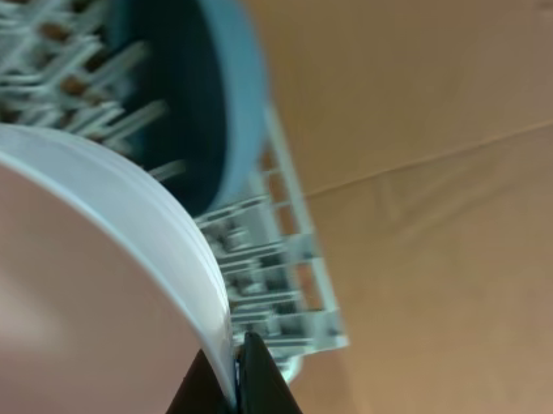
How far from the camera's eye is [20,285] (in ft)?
0.41

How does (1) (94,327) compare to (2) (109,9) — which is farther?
(2) (109,9)

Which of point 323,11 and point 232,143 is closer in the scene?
point 232,143

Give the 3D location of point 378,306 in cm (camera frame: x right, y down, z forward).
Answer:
(14.5, 14.5, 63.5)

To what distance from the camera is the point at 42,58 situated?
354 millimetres

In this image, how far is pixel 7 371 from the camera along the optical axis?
4.99 inches

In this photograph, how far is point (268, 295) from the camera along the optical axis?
0.52 m

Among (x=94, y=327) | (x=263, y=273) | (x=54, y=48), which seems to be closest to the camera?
(x=94, y=327)

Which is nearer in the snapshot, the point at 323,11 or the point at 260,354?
the point at 260,354

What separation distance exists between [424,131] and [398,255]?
169mm

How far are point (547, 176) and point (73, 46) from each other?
1.649ft

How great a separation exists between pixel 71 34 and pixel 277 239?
305 millimetres

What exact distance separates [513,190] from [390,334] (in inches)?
10.14

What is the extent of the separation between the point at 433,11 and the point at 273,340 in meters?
0.43

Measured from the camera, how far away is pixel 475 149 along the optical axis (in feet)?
1.74

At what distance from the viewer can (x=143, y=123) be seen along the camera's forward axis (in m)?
0.37

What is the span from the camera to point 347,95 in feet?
1.94

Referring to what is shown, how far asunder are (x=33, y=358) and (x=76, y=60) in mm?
280

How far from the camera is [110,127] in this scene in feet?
1.27

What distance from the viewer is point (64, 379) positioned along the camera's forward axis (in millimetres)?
130

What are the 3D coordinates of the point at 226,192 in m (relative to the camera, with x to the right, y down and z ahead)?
(-0.036, -0.010, 0.296)

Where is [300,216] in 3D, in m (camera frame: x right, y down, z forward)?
(0.025, 0.011, 0.493)

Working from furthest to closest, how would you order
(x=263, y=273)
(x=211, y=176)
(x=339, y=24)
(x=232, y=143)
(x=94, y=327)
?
(x=339, y=24) → (x=263, y=273) → (x=211, y=176) → (x=232, y=143) → (x=94, y=327)
